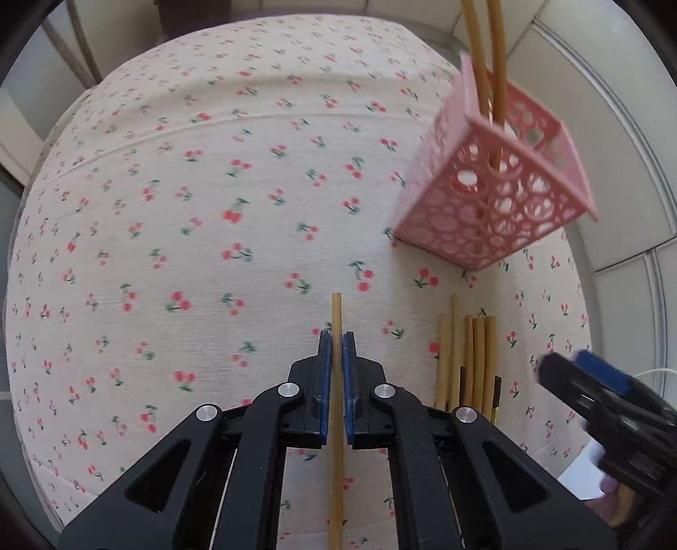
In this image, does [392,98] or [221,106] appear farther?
[392,98]

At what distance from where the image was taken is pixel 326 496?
0.12 meters

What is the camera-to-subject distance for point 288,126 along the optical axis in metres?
0.17

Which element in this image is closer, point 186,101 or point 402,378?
point 402,378

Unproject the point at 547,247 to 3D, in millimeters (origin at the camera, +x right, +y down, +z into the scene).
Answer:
(198, -28, 187)

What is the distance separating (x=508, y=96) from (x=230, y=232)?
0.602ft

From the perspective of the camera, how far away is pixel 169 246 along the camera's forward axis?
0.14m

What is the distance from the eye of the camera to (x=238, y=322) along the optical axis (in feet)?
0.45

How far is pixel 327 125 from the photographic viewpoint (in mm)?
180

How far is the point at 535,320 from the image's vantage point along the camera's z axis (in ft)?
0.54

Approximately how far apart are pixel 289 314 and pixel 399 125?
0.18 meters

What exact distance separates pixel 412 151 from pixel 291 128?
9.6 cm

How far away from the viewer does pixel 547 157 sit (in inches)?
4.14

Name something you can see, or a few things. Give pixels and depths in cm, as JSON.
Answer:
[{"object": "slim wooden chopstick", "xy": [337, 313], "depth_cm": 13.6}]

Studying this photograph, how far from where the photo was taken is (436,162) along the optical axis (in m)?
0.10

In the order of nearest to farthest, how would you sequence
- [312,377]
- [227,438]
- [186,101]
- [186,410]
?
[227,438] < [312,377] < [186,410] < [186,101]

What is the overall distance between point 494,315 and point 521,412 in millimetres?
85

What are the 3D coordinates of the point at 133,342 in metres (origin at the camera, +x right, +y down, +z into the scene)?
(-0.126, 0.040, 0.121)
